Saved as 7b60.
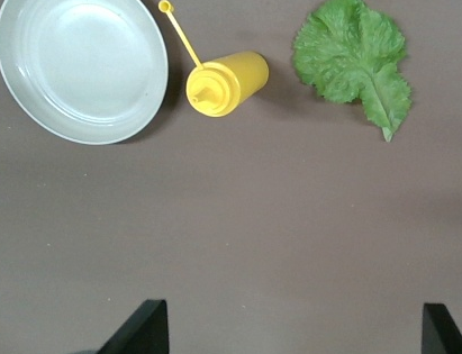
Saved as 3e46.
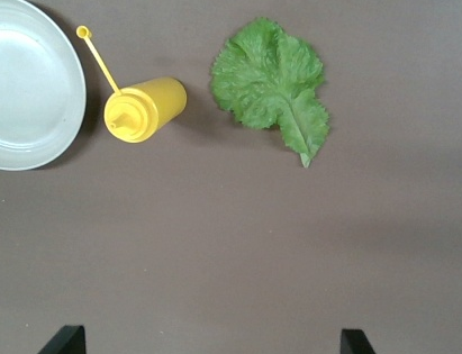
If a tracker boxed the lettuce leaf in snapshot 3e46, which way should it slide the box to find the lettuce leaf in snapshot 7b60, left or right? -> right
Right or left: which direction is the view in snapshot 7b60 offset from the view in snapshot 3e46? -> left
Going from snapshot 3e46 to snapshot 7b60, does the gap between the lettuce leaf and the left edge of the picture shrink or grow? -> grow
